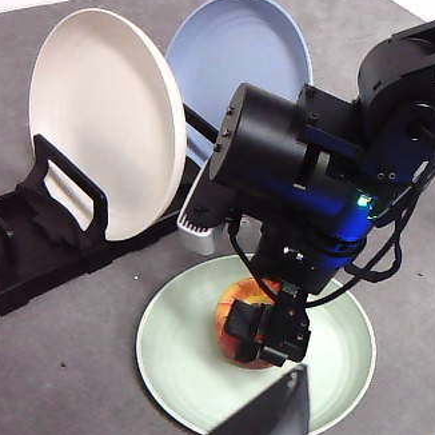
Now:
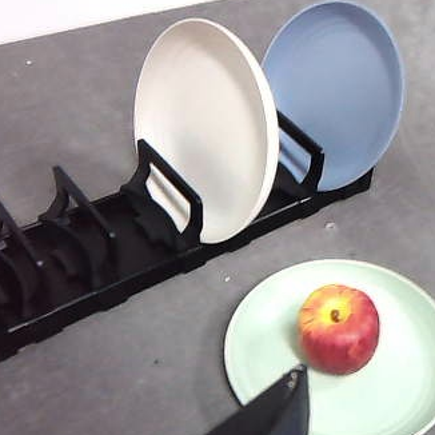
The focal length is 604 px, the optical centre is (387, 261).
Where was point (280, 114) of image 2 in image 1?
[187, 106]
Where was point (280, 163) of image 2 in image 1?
[188, 158]
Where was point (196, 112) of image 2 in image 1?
[97, 106]
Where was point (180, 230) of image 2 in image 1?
[84, 228]
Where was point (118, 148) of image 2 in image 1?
[11, 146]
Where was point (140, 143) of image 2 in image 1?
[37, 139]
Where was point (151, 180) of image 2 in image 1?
[50, 178]
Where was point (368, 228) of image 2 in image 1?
hidden
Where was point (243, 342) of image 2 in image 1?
[156, 340]
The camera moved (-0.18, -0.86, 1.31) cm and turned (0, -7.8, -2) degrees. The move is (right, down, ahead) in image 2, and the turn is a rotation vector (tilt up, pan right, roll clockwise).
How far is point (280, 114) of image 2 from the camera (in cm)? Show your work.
Match in image 1: (187, 106)
Lens distortion: small
Corrected for the turn = (187, 106) rotated by (0, 7.8, 2) degrees = (280, 106)
Shift in y = 106 - 114 = -8 px, too small to triangulate
Depth by eye ≈ 65.9 cm
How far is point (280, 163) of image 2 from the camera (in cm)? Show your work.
Match in image 1: (188, 158)
Lens distortion: small
Corrected for the turn = (188, 158) rotated by (0, 7.8, 2) degrees = (279, 156)
Shift in y = 156 - 163 = -7 px, too small to triangulate
Depth by eye ≈ 68.2 cm
